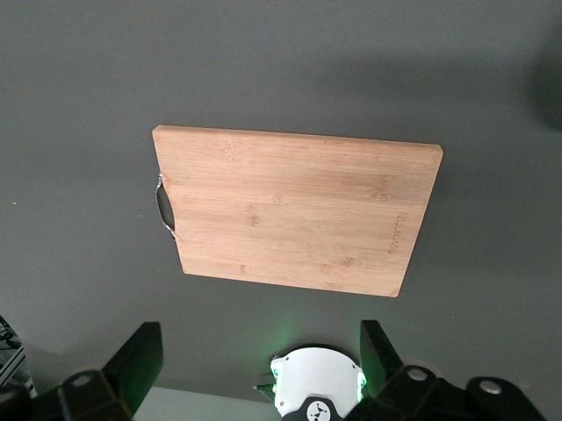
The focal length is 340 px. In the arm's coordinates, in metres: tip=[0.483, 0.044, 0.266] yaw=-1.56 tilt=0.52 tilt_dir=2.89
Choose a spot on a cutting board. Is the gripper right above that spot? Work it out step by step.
Cutting board: pixel (305, 210)
Spot straight below the gripper: (307, 140)
Gap right in the image: about -0.001 m
Gap up in the image: about -0.096 m
Image right, in the arm's axes = (cos(yaw), sin(yaw)) = (cos(-1.56), sin(-1.56)) = (0.011, -1.000)
Image up, in the arm's axes = (-sin(yaw), cos(yaw)) = (1.000, 0.011)
Move = gap right * image right + gap up * image up = -0.001 * (0.011, -1.000) + (-0.096) * (1.000, 0.011) = (-0.096, 0.000) m
Goal = tip + move = (0.483, 0.044) + (-0.096, 0.000) = (0.387, 0.044) m
Distance to move = sqrt((-0.096)^2 + 0.000^2) = 0.096 m
Lined up (within 0.02 m)? 0.096 >= 0.02, so no
